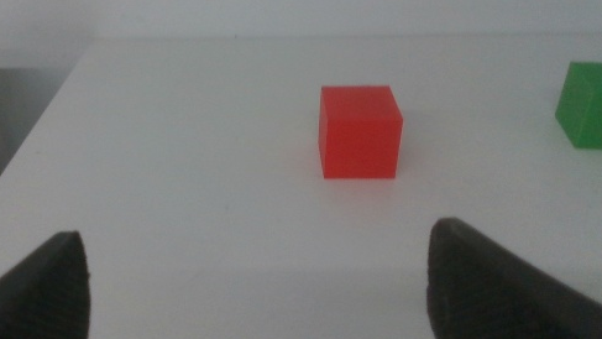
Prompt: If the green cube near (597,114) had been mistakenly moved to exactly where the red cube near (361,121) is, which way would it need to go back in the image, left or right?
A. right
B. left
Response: A

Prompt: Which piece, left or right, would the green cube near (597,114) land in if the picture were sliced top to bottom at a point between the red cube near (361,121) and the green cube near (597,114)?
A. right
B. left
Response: A

